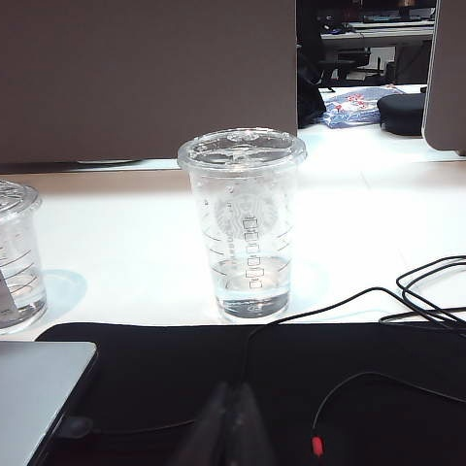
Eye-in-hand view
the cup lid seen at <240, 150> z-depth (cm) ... 31.8
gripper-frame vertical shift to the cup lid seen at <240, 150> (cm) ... 3.5 down
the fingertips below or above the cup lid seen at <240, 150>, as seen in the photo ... below
